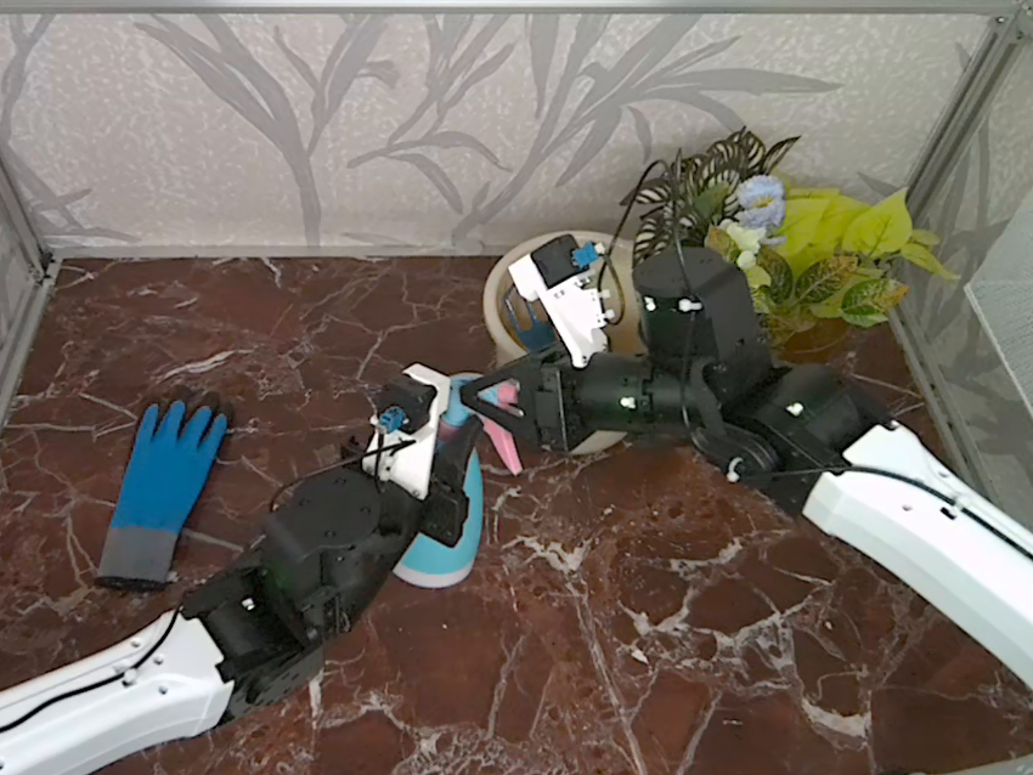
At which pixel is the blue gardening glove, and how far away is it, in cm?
(173, 457), 100.9 cm
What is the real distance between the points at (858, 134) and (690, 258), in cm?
70.4
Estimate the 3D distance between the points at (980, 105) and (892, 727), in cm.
70.5
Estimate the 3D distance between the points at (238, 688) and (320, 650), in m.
0.057
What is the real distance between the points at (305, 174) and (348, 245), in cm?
13.3
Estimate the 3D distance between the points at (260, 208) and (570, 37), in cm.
46.6
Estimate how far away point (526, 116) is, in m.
1.114
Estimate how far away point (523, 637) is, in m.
0.894
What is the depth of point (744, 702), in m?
0.857
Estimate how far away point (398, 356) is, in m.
1.133
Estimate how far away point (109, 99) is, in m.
1.089
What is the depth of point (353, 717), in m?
0.848
